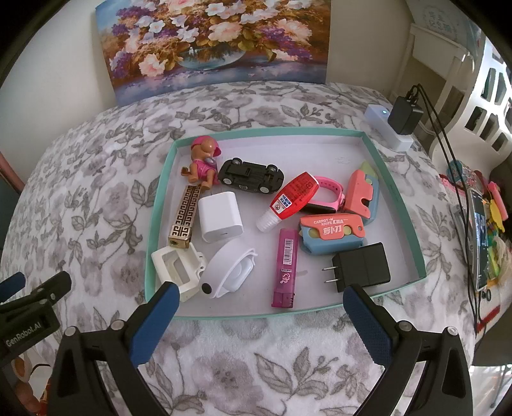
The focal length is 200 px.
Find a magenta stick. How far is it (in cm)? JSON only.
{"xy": [286, 269], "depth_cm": 18.1}
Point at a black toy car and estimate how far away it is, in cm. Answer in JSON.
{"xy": [251, 176], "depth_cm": 21.5}
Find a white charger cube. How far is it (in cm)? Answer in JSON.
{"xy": [219, 216], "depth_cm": 18.9}
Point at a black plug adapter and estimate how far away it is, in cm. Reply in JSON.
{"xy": [363, 267], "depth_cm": 16.2}
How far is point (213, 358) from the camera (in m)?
0.155
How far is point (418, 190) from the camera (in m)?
0.237
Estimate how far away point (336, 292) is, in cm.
18.0
